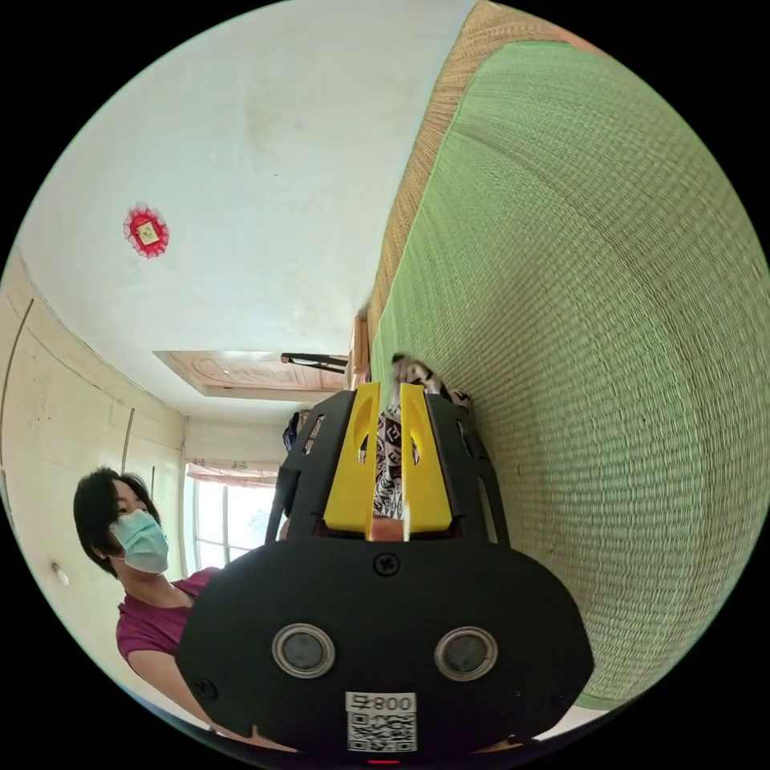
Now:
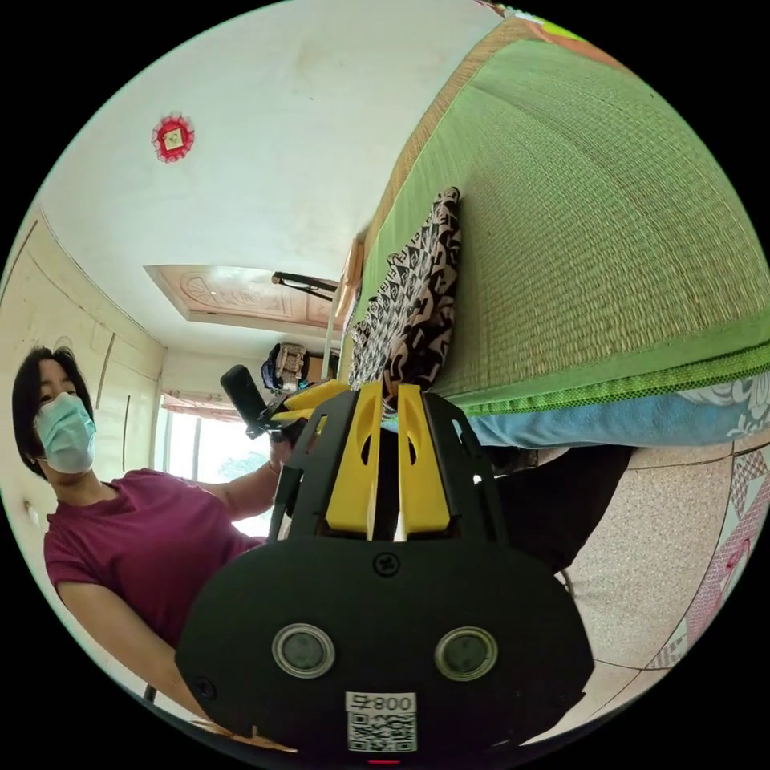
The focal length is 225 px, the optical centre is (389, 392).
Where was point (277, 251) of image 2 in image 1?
[281, 335]
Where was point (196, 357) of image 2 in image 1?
[217, 426]
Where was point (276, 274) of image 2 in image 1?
[284, 355]
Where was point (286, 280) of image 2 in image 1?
[295, 359]
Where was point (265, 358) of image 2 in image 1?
[285, 425]
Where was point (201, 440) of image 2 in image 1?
[229, 506]
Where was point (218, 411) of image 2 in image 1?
[244, 479]
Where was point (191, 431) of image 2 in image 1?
[218, 497]
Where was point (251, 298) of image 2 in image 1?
[264, 374]
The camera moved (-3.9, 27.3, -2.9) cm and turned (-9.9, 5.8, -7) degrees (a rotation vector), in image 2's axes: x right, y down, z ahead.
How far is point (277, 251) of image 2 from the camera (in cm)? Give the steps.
Match in image 1: (281, 335)
Lens distortion: too large to triangulate
Depth ≈ 136.6 cm
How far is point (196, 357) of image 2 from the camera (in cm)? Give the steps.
Match in image 1: (217, 426)
Lens distortion: too large to triangulate
Depth ≈ 313.6 cm
